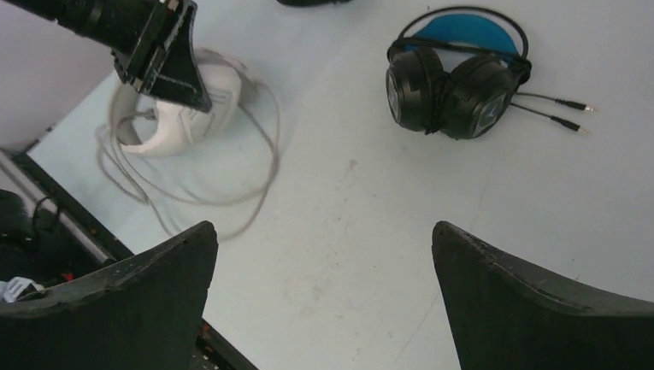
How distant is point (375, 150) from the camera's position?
19.51 inches

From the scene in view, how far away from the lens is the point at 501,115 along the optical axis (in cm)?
44.7

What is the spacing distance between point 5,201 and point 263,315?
33.3 cm

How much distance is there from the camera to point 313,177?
49.7cm

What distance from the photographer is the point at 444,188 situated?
17.89 inches

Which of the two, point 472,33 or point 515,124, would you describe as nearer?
point 515,124

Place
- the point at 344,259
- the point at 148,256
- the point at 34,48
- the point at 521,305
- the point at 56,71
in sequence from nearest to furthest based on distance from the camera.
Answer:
the point at 521,305 < the point at 148,256 < the point at 344,259 < the point at 34,48 < the point at 56,71

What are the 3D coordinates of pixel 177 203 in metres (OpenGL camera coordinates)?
(-0.213, -0.027, -0.521)

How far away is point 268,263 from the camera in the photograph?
457mm

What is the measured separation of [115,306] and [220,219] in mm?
429

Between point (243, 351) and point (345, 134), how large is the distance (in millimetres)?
304

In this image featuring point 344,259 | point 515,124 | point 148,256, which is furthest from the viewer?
point 515,124

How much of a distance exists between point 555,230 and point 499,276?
0.384 meters

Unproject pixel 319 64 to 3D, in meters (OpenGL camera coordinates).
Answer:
(-0.013, 0.190, -0.580)

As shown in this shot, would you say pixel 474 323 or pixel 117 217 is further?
pixel 117 217

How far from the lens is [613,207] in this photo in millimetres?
407

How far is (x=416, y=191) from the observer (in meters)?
0.460

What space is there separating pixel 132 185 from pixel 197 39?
0.966ft

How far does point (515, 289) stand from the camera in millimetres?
83

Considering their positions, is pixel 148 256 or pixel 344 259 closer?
pixel 148 256

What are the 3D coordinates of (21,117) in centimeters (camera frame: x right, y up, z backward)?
(-55.7, 12.4, -66.0)

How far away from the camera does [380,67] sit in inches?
21.80

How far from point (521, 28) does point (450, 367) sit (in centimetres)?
42.7
